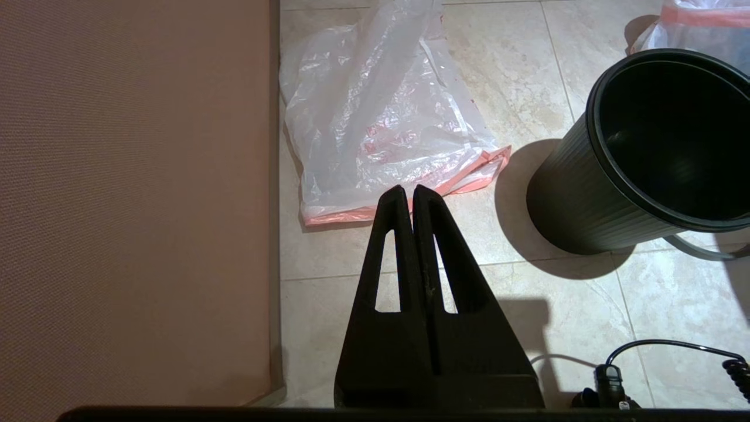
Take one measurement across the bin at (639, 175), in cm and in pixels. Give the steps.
Actual size: about 26.1 cm
Edges: (637, 243), (643, 51)
Apparent size = sqrt((643 - 637)^2 + (243 - 51)^2) = 192 px
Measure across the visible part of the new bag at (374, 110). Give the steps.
Actual size: about 37.9 cm
Edges: (288, 137), (465, 83)
Apparent size = sqrt((465 - 288)^2 + (137 - 83)^2) = 185 px
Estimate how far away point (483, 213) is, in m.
0.719
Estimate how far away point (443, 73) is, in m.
0.791
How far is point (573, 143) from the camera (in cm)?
53.0
